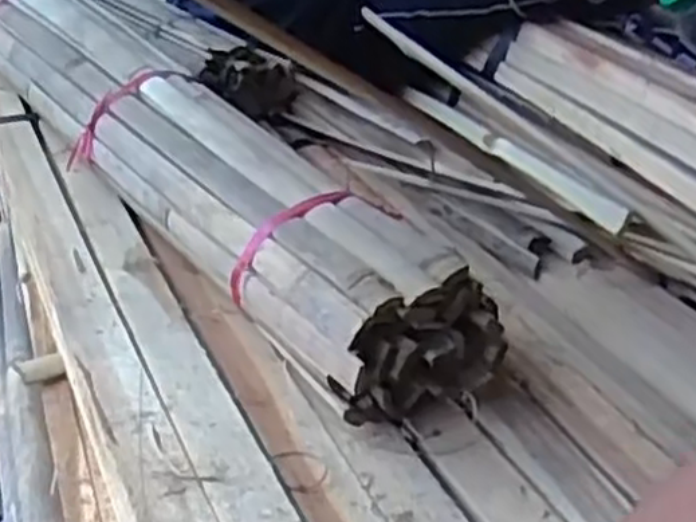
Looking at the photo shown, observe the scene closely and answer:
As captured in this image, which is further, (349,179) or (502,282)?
(349,179)

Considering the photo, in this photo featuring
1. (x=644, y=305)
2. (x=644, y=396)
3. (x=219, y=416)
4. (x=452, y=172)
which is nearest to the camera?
(x=219, y=416)

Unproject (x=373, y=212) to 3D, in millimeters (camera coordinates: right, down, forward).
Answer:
(19, -38, 758)

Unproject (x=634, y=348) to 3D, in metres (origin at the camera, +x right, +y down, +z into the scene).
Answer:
(0.240, 0.075, 0.840)

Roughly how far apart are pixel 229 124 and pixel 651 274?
0.414 meters

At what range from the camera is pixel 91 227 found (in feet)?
3.014

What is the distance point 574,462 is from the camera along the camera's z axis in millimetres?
696

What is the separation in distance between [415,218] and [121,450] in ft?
1.537

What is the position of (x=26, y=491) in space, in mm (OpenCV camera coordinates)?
(-305, 220, 862)

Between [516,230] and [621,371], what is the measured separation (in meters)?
0.195

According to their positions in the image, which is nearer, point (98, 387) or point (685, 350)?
point (98, 387)

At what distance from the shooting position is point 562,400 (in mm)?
759

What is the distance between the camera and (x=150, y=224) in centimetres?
88.3

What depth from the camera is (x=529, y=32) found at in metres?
1.189

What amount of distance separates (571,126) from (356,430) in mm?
558

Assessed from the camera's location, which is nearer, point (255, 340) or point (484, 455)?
point (484, 455)

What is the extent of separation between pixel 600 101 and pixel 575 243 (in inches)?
8.92

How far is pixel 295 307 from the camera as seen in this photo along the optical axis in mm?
693

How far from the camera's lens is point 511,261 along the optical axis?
93.4cm

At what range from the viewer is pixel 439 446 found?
0.700 metres

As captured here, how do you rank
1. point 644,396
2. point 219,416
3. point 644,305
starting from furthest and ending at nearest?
point 644,305, point 644,396, point 219,416

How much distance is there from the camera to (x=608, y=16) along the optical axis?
47.80 inches

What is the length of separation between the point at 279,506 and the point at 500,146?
53.7 cm
